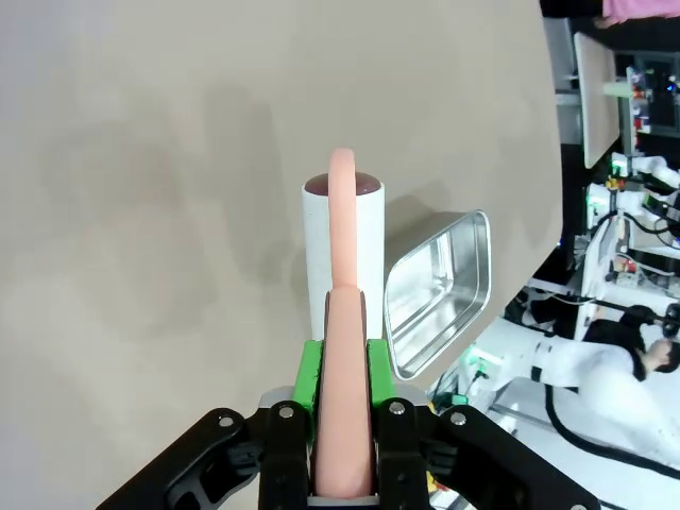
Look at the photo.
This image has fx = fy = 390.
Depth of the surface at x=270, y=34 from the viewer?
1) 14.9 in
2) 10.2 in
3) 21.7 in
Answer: 2) 10.2 in
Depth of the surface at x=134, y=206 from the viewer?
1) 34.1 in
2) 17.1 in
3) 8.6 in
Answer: 3) 8.6 in
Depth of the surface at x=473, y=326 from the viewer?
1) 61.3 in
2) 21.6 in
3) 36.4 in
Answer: 2) 21.6 in
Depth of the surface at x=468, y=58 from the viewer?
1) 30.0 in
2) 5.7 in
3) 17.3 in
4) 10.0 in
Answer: 3) 17.3 in
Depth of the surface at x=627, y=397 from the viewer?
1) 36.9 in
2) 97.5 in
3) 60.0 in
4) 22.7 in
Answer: 4) 22.7 in
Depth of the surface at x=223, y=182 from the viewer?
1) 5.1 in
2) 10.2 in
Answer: 2) 10.2 in
